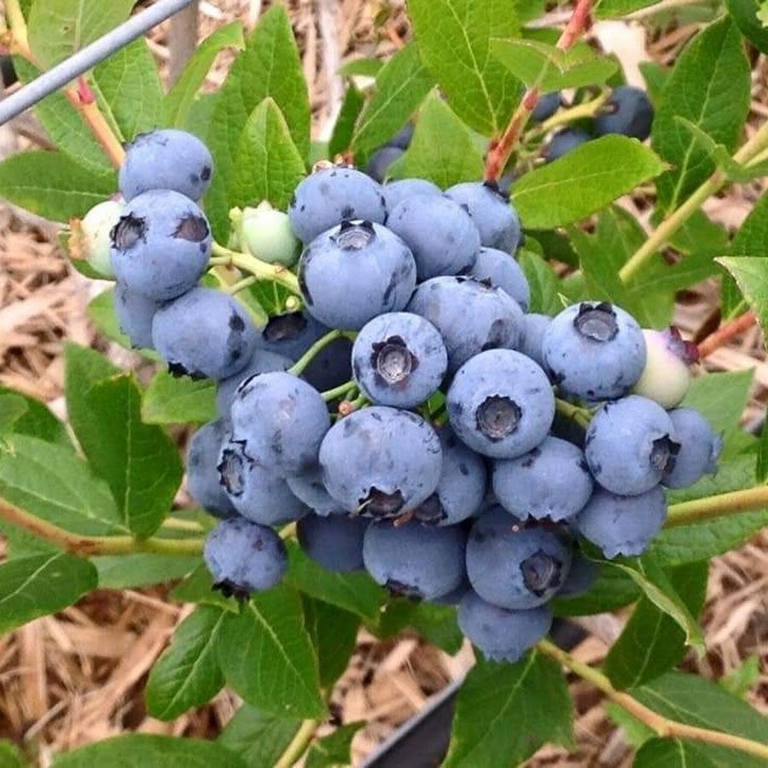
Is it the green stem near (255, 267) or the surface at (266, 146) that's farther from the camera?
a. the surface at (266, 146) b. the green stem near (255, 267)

a.

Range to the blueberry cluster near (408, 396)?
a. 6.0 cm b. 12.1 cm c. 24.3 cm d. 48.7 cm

c.

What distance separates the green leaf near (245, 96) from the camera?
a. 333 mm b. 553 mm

a.

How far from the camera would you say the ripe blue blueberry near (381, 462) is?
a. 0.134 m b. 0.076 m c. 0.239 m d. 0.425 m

c.

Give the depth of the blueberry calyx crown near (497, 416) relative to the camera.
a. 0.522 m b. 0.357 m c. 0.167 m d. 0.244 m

d.

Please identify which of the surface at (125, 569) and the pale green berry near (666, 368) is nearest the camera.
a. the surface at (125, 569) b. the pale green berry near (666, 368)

b.

